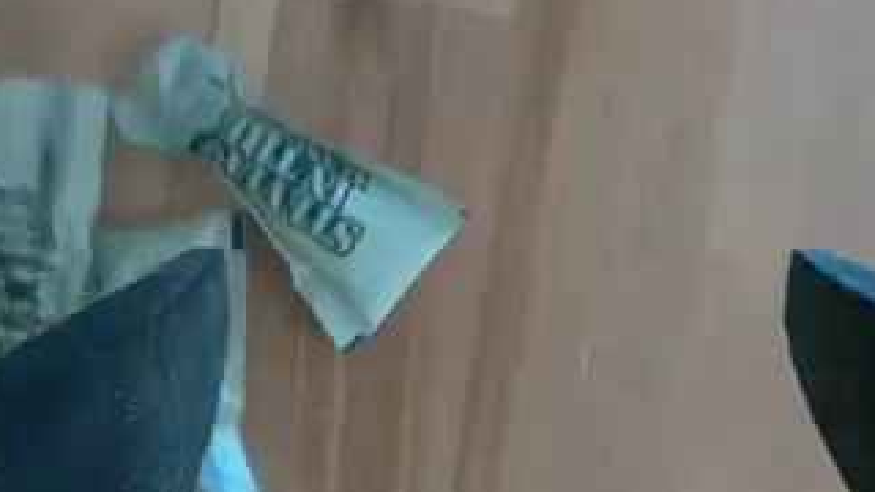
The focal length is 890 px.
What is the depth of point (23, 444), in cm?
6.3
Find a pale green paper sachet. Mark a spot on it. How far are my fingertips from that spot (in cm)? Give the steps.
Where the fingertips would meet: at (522, 283), depth ≈ 10.9 cm
Pale green paper sachet: at (356, 222), depth ≈ 15.3 cm
Ahead = object depth − fingertip depth = 15.3 − 10.9 = 4.4 cm
Right of the fingertips ≈ -2.4 cm
Down from the fingertips ≈ -0.3 cm
Distance = √(ahead² + right² + down²) = √(4.4² + (-2.4)² + (-0.3)²) = 5.0 cm
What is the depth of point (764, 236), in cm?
17.5
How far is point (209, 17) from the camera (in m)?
0.16
